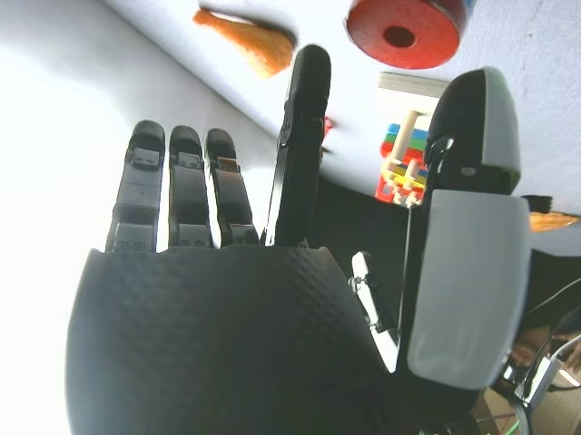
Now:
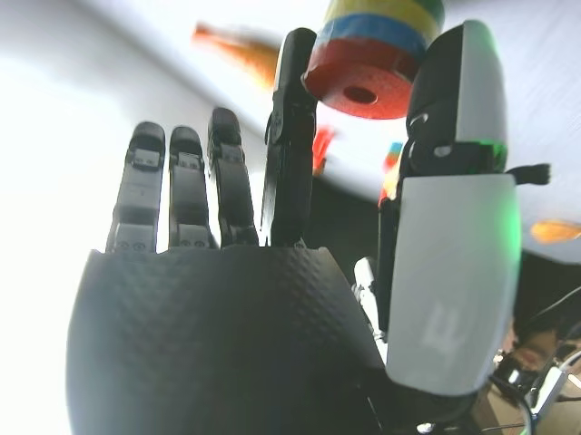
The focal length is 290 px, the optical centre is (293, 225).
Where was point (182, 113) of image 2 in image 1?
[181, 101]
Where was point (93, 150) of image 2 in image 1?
[91, 138]
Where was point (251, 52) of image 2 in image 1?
[253, 33]
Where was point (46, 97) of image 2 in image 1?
[44, 82]
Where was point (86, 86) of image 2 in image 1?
[84, 72]
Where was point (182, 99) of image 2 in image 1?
[180, 88]
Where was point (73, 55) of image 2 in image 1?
[71, 40]
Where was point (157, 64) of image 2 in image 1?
[155, 52]
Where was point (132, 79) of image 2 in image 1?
[131, 66]
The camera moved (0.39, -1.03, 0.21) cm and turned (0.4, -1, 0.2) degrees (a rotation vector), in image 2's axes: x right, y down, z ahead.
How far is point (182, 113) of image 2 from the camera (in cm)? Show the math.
In image 1: (181, 101)
Lens distortion: small
With the camera's turn undone = (181, 101) rotated by (-0.4, 1, -0.2) degrees = (187, 105)
Disparity in y = 105 - 113 = -8 px, too small to triangulate
Depth by eye ~ 37.3 cm
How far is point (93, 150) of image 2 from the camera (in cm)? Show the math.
In image 1: (91, 138)
Lens distortion: too large to triangulate
Depth by eye ~ 31.1 cm
